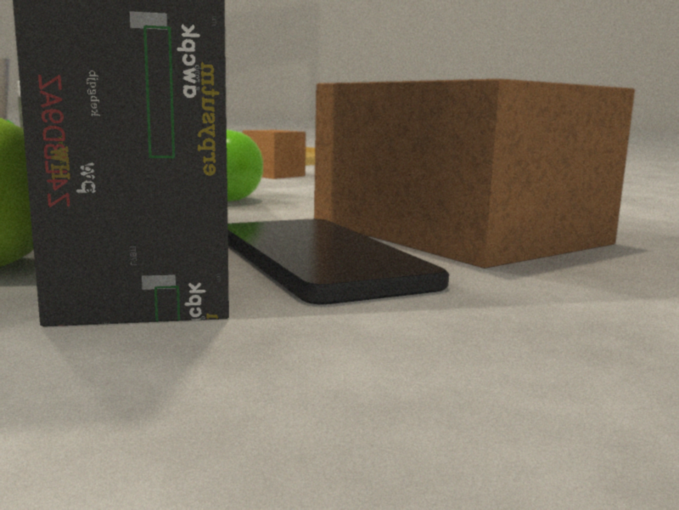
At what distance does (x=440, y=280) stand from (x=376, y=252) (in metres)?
0.046

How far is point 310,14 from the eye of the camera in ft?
11.550

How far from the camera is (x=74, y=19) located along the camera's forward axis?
19.5 cm

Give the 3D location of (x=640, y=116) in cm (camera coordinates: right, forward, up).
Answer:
(148.1, 313.4, 67.9)

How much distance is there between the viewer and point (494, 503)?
12.4 cm

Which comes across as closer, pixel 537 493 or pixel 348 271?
pixel 537 493

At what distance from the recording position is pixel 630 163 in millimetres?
1005

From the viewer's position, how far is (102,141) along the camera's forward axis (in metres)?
0.204

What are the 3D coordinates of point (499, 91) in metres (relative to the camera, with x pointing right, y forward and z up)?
(0.073, 0.290, 0.074)

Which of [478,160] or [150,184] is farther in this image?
[478,160]

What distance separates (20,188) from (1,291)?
43 millimetres

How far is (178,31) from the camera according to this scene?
0.202m

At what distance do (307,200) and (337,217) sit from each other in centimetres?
12.3

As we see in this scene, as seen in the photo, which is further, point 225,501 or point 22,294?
point 22,294

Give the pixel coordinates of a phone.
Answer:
(333, 262)

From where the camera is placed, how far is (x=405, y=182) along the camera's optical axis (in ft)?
1.140

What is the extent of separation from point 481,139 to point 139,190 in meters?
0.165

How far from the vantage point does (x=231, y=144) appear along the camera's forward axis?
0.473 meters
